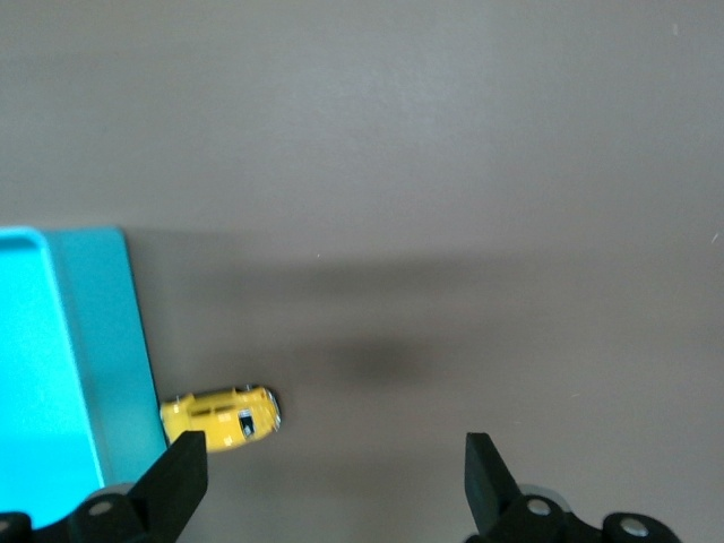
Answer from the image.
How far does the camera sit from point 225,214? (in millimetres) 366 mm
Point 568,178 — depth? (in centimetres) 35.1 cm
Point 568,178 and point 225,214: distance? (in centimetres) 28.2 cm
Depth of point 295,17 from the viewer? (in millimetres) 327 mm
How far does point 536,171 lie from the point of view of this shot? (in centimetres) 35.0 cm
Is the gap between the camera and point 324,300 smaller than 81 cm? Yes
